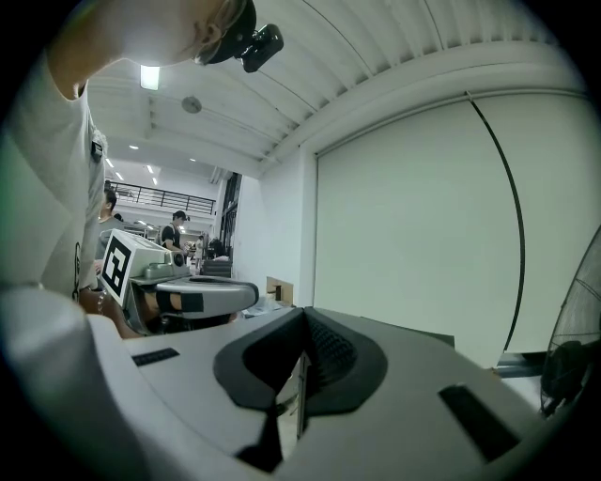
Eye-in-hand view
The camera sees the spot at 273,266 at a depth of 5.9 feet.
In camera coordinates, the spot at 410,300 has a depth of 2.7 feet.
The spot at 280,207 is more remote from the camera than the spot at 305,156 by 0.9 feet.
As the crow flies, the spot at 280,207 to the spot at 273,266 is 2.5 feet.
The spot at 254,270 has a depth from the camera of 7.2 feet.
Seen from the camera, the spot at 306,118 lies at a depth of 4.6 feet.
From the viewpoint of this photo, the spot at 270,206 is 6.6 feet away.
